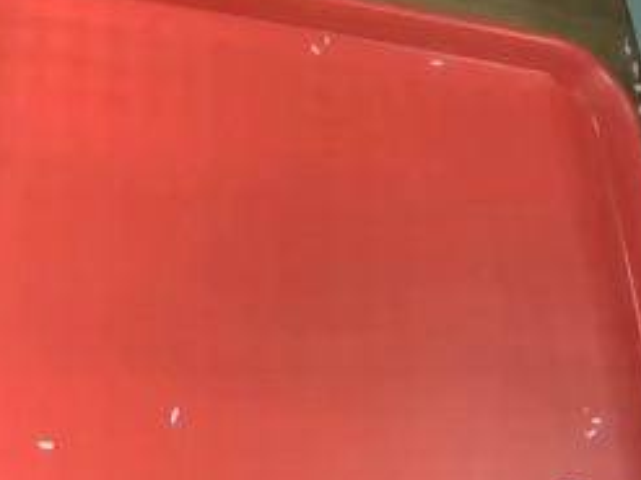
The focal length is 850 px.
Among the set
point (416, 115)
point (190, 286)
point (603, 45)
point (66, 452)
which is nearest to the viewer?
point (66, 452)

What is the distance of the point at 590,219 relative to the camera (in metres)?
0.468

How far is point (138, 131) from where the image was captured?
1.203ft

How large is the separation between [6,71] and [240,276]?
135 mm

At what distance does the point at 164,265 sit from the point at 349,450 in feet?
0.355

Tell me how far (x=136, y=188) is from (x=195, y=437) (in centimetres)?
10.8

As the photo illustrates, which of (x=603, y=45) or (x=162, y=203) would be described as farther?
(x=603, y=45)

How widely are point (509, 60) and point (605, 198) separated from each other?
8.7 centimetres

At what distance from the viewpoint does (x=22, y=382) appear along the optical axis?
1.008 feet

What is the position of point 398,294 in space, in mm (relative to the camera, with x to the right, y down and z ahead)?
(33, 25, 399)

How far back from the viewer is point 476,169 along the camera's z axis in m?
0.445

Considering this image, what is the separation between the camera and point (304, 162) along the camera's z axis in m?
0.400

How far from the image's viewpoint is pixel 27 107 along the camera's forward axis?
0.346 meters

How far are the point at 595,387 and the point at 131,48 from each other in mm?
270

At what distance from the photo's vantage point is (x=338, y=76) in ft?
1.400

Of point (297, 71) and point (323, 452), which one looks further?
point (297, 71)

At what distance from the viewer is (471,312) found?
41.4 centimetres

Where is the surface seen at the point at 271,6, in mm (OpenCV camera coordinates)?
(-25, -113, 413)

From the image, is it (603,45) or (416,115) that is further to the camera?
(603,45)

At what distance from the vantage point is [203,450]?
1.089ft

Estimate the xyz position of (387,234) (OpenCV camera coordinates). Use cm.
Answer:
(2.9, -0.3, 40.7)

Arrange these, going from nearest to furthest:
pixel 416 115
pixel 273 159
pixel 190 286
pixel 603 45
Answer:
pixel 190 286 → pixel 273 159 → pixel 416 115 → pixel 603 45

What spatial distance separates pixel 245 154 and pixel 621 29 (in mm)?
268
